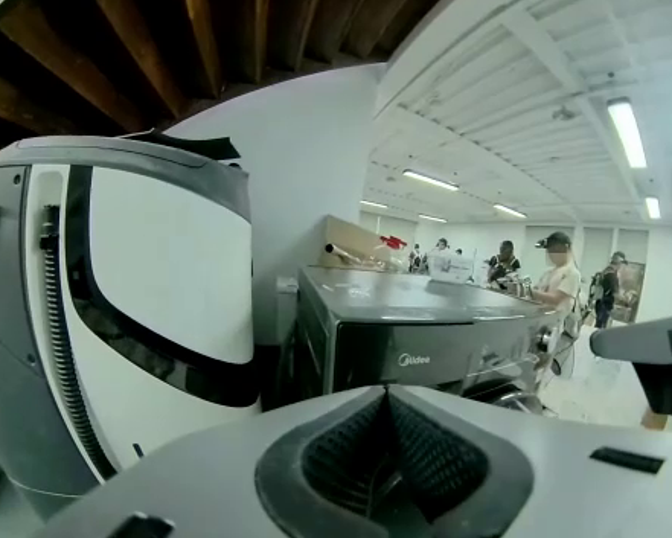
The surface at x=445, y=212 lies at roughly 4.8 m from the camera.
The depth of the surface at x=460, y=156 exceeds that of the surface at x=250, y=281 by 2.4 m.
The range offset of the surface at x=570, y=206 beyond the surface at x=508, y=115 is 1.4 m.
In camera coordinates, the surface at x=348, y=384 has a depth of 0.3 m.
The straight-line distance between the surface at x=438, y=95 and the surface at x=460, y=156 is 1.4 m.
